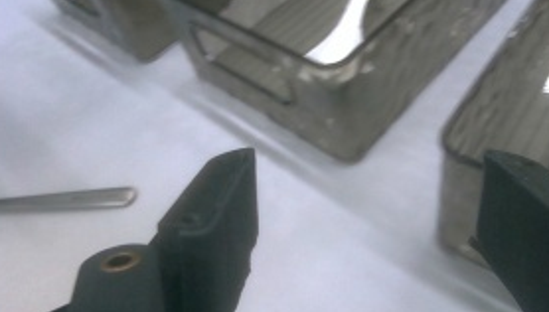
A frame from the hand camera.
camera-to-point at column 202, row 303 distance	7.3 cm
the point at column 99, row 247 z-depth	25.5 cm
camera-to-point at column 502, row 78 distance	18.7 cm
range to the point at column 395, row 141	24.8 cm
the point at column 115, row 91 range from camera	33.6 cm
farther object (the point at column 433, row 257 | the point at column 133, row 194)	The point at column 133, row 194
